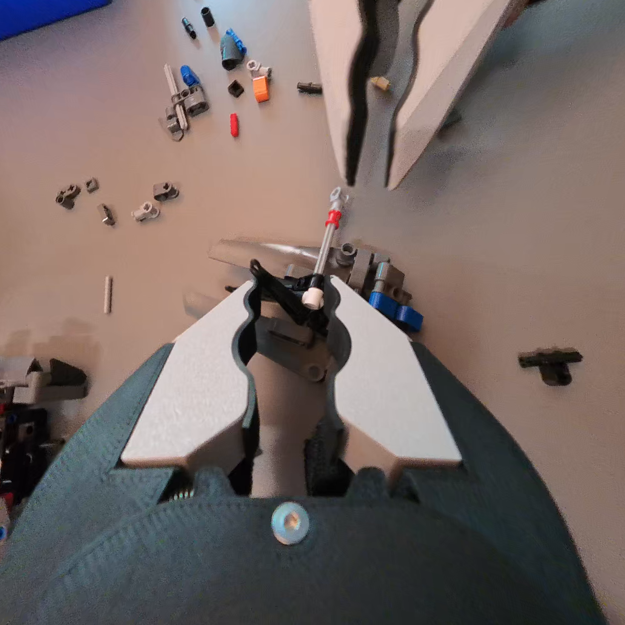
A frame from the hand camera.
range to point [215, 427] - 7 cm
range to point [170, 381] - 8 cm
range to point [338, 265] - 16 cm
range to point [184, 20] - 21 cm
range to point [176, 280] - 18 cm
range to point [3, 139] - 23 cm
